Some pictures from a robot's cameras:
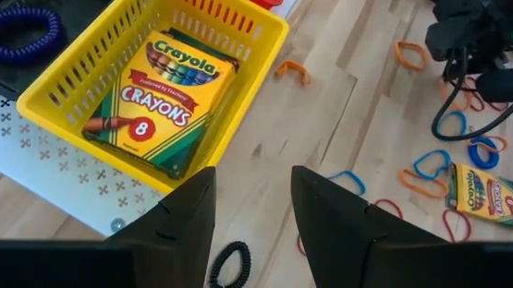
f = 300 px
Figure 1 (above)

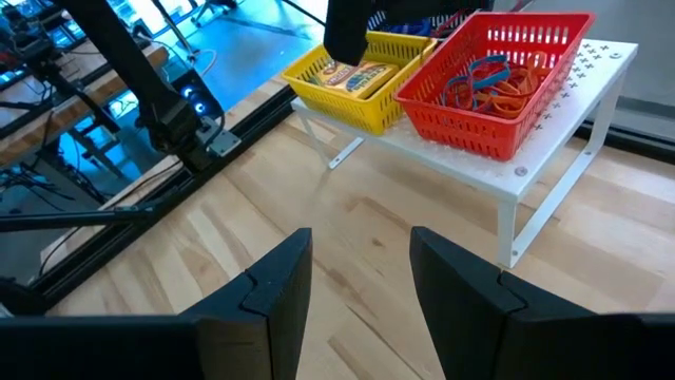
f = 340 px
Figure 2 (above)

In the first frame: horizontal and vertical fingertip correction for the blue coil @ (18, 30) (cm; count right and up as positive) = (-17.5, +4.6)
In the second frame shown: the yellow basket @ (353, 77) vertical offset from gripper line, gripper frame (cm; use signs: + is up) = +3.6
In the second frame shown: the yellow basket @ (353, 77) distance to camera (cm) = 38.8
